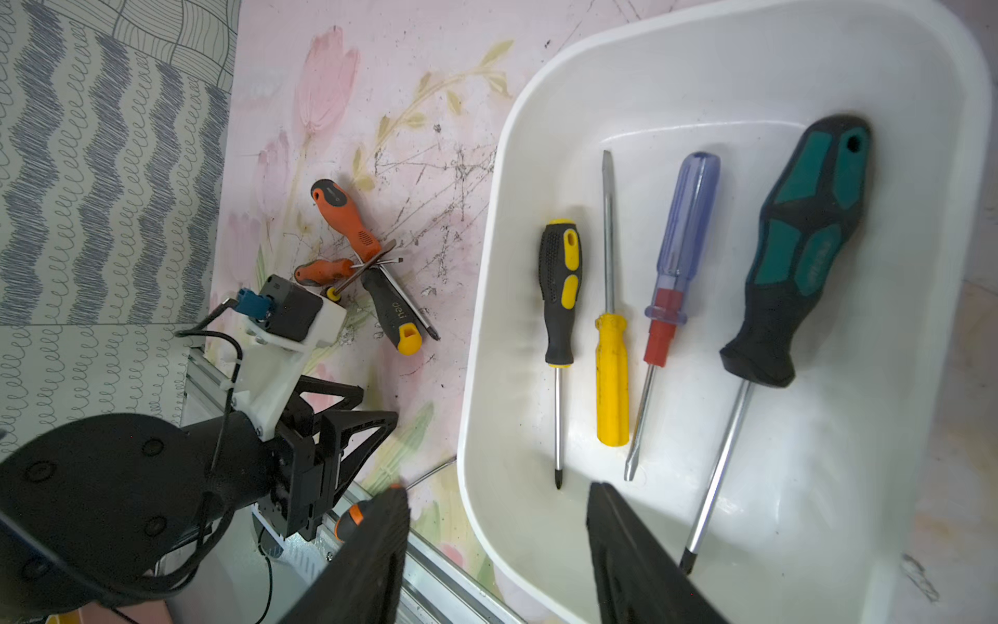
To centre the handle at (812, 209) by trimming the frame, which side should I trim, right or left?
left
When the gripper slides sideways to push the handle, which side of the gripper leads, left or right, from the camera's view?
right
